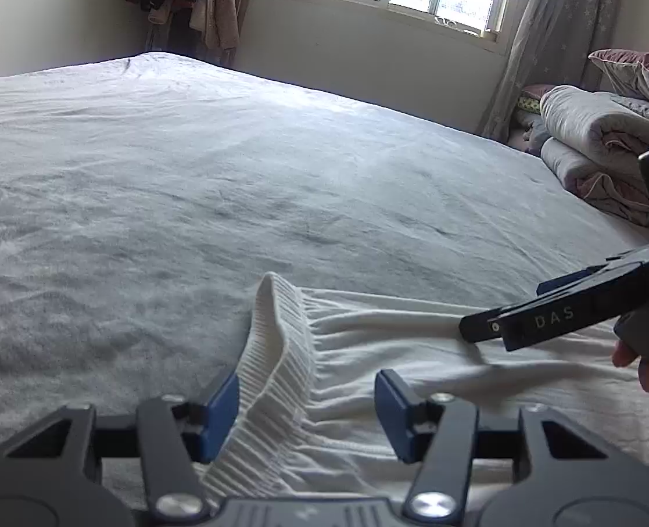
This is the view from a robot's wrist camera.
pixel x=104, y=298 distance from pixel x=305, y=457 (inches) = 5.7
distance camera to pixel x=305, y=457 (inches) = 6.5
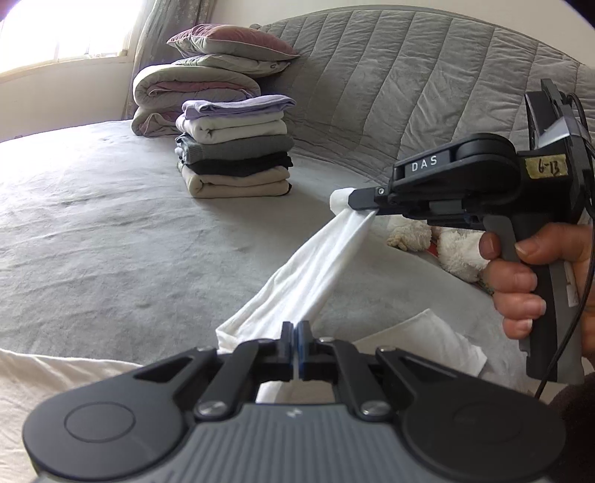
pixel x=485, y=323 distance from pixel x=489, y=207 (inches) = 9.9
distance camera to pixel x=241, y=68 (inches) = 35.1
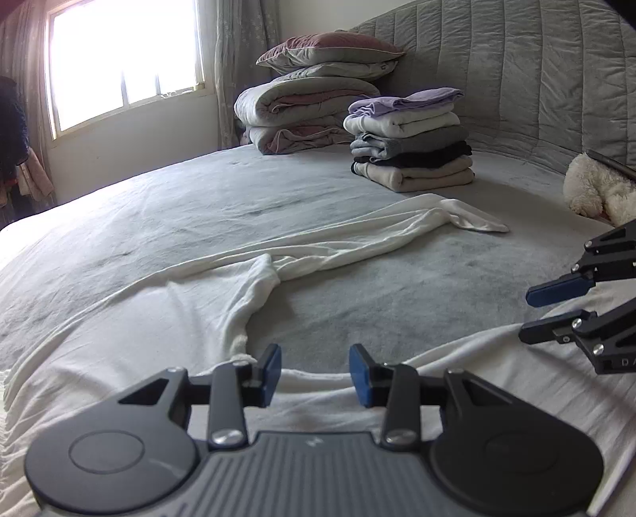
pixel x=232, y=151 distance from pixel x=410, y=131 (inches) = 40.5
distance camera to pixel x=524, y=226 (inches) = 13.4
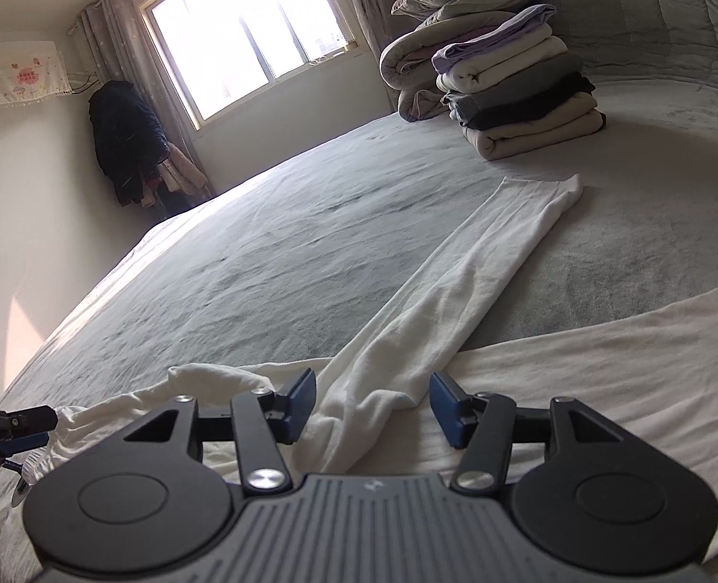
pixel x=125, y=207 distance from pixel x=265, y=127 (inches) = 50.3
distance camera to pixel x=396, y=31 (inches) = 76.9
